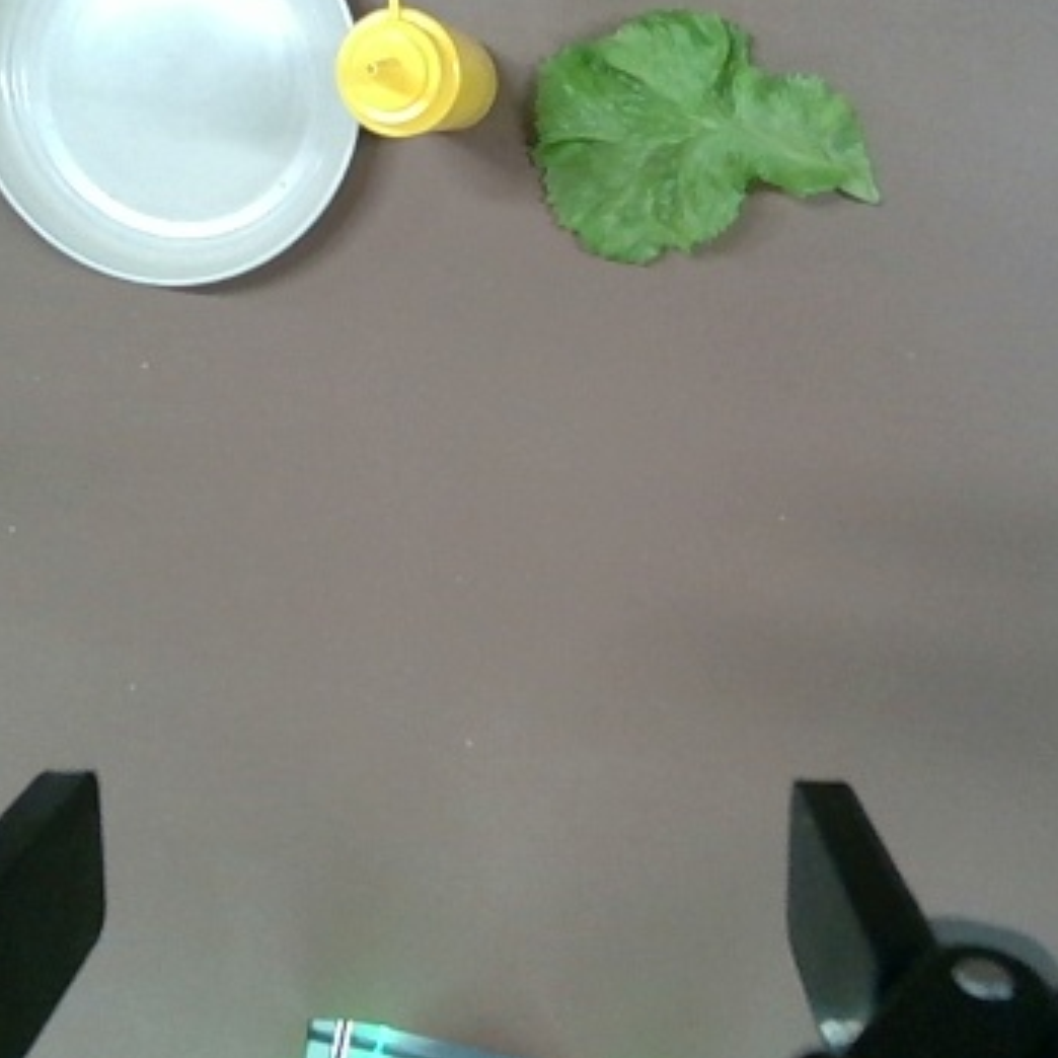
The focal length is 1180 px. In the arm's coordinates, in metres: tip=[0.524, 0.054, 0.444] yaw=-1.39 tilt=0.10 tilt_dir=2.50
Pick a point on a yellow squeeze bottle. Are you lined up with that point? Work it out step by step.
Yellow squeeze bottle: at (414, 77)
Where the gripper would land: (567, 335)
Error right in the image ≈ -0.050 m
Error up in the image ≈ 0.119 m
Image right, in the arm's axes = (cos(yaw), sin(yaw)) = (cos(-1.39), sin(-1.39)) = (0.180, -0.984)
Image up, in the arm's axes = (-sin(yaw), cos(yaw)) = (0.984, 0.180)
Move = error right · image right + error up · image up = -0.050 · (0.180, -0.984) + 0.119 · (0.984, 0.180) = (0.108, 0.071) m
New position = tip + move = (0.524, 0.054) + (0.108, 0.071) = (0.632, 0.125) m
Length of the move = √(0.108² + 0.071²) = 0.129 m
Lined up (within 0.02 m)? 0.129 ≥ 0.02, so no
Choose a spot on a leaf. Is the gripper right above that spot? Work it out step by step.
Leaf: at (658, 117)
Where the gripper would land: (567, 335)
Error right in the image ≈ 0.044 m
Error up in the image ≈ 0.109 m
Image right, in the arm's axes = (cos(yaw), sin(yaw)) = (cos(-1.39), sin(-1.39)) = (0.180, -0.984)
Image up, in the arm's axes = (-sin(yaw), cos(yaw)) = (0.984, 0.180)
Move = error right · image right + error up · image up = 0.044 · (0.180, -0.984) + 0.109 · (0.984, 0.180) = (0.115, -0.024) m
New position = tip + move = (0.524, 0.054) + (0.115, -0.024) = (0.639, 0.030) m
Length of the move = √(0.115² + (-0.024)²) = 0.117 m
Lined up (within 0.02 m)? 0.117 ≥ 0.02, so no
